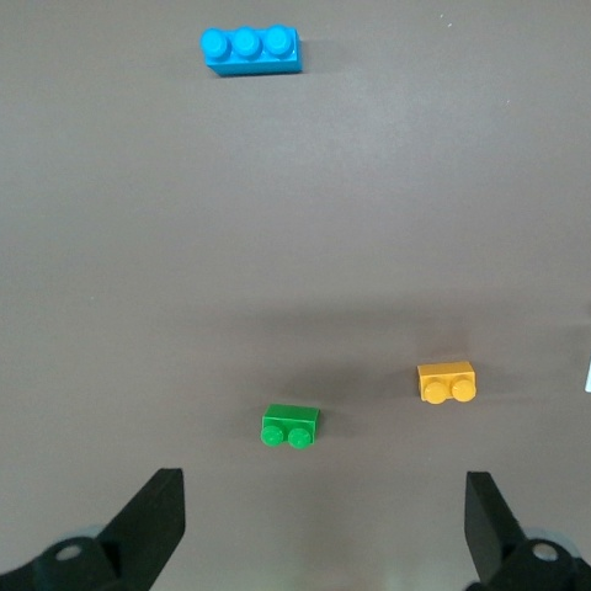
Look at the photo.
To crop this photo so the glossy yellow block @ (442, 381) is cut out but the green two-stud brick @ (288, 424) stays in, which side should be trimmed: right or left? right
If the glossy yellow block @ (442, 381) and the green two-stud brick @ (288, 424) were packed into a tray keeping their left-to-right order from the photo, which end would the glossy yellow block @ (442, 381) go in, right or left? right
